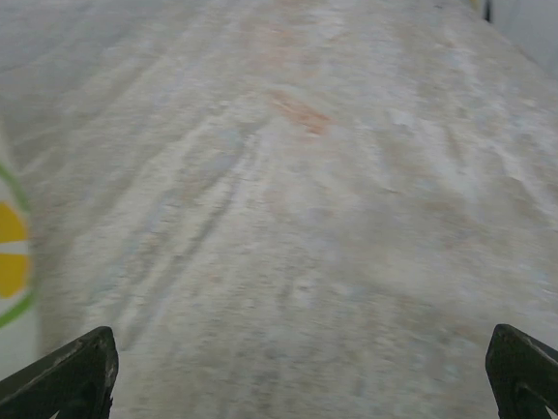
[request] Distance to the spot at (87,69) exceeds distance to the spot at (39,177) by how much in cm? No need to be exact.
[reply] About 8cm
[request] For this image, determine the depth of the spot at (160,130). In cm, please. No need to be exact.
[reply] About 23cm
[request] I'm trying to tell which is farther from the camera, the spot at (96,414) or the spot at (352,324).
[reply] The spot at (352,324)
